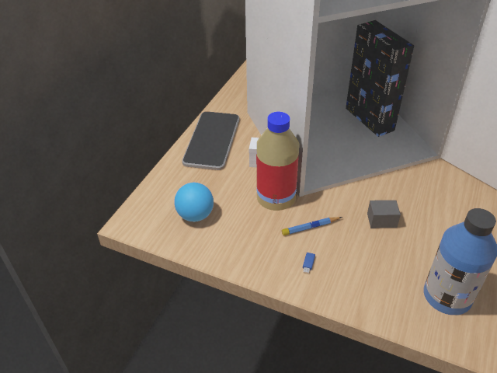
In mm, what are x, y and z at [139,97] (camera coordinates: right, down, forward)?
(-245, -200, 1173)

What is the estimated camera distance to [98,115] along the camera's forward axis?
3.448 feet

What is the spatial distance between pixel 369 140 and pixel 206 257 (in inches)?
14.06

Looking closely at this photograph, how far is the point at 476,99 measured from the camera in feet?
2.471

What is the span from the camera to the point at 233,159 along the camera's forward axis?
86.3 cm

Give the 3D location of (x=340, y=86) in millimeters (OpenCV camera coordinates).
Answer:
(175, -190, 993)

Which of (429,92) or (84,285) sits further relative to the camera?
(84,285)

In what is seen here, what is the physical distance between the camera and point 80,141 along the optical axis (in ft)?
3.352

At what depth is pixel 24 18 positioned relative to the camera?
2.654ft

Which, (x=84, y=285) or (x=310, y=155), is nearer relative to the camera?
(x=310, y=155)

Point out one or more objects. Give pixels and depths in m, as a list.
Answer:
- ball [193,202]: 0.725 m
- bottle [276,164]: 0.714 m

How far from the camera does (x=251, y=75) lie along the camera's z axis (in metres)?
0.878

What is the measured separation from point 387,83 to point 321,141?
143 mm

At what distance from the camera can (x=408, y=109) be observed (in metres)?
0.902

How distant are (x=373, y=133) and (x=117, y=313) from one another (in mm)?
842

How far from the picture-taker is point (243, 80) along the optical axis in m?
1.034

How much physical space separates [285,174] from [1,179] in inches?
18.73

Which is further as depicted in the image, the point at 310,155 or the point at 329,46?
the point at 329,46
